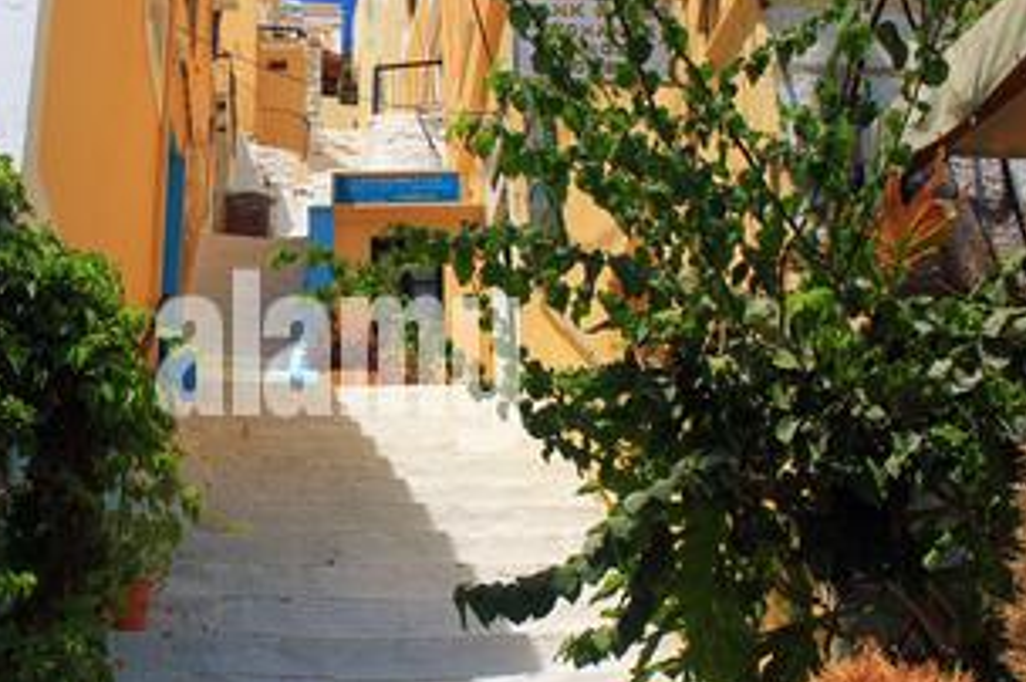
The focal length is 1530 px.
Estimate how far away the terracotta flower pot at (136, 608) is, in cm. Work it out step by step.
Edges: (141, 577), (130, 632)
True size ≈ 25.4 cm
Size in pixels = √((141 - 130)² + (632 - 577)²) = 56 px
Distance from the camera = focal length · true size / size in pixels = 1530 · 25.4 / 56 = 694.0 cm
